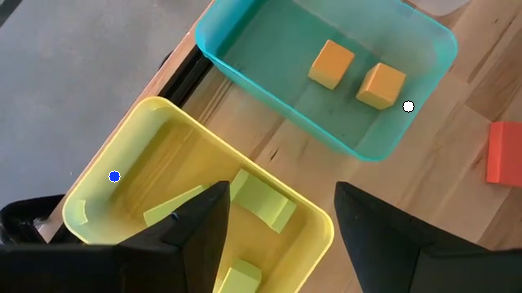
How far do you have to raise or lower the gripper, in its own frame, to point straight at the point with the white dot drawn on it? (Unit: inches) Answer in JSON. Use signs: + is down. {"down_in": -0.5}
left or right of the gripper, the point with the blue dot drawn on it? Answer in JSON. {"estimate": "left"}
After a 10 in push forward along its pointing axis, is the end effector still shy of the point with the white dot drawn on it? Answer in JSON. {"estimate": false}
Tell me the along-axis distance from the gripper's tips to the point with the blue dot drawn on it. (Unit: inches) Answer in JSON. {"estimate_in": 4.8}
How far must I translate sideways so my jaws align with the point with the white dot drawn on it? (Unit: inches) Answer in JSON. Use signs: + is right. {"right_in": 4.5}
